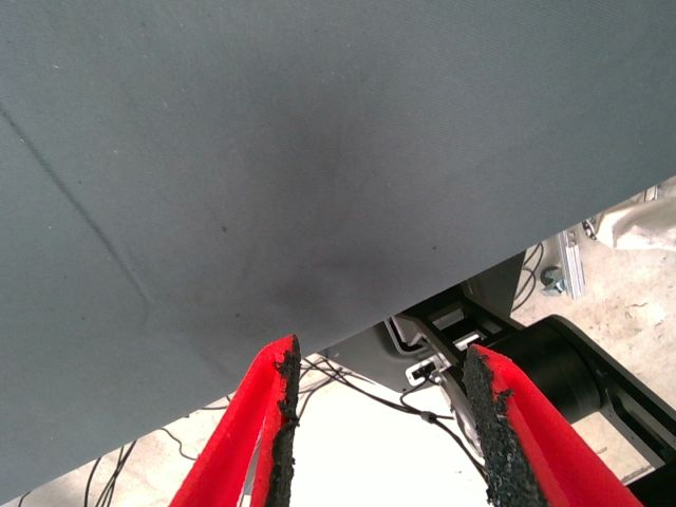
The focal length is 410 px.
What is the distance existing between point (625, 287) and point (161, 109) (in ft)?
5.287

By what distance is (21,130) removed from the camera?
15.2 centimetres

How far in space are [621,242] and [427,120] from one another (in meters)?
1.292

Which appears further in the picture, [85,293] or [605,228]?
[605,228]

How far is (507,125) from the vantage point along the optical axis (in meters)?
0.195

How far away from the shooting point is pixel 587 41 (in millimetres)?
188

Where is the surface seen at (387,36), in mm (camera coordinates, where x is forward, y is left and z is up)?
(168, -17, 91)

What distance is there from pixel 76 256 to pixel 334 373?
88.2cm

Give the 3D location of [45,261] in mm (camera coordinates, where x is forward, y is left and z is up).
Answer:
(172, 126, -2)

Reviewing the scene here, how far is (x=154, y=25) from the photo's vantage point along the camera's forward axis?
0.149 m

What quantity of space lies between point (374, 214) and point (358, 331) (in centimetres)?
6.4

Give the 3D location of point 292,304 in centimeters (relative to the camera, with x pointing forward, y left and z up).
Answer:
(20.5, 2.6, -2.3)

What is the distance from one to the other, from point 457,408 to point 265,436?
1.685ft

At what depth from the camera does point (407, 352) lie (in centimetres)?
91.9

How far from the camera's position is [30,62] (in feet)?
0.474

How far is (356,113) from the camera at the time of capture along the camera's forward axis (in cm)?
17.7

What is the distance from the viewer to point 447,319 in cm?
76.7

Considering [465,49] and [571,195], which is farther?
[571,195]

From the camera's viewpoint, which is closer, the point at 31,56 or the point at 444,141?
the point at 31,56

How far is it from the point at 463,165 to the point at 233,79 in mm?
110

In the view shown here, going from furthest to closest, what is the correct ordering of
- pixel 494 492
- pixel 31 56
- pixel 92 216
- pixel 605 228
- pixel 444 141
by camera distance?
pixel 605 228
pixel 444 141
pixel 92 216
pixel 31 56
pixel 494 492

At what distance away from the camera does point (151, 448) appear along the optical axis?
1.234 metres

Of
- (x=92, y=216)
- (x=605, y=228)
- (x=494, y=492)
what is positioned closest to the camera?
(x=494, y=492)
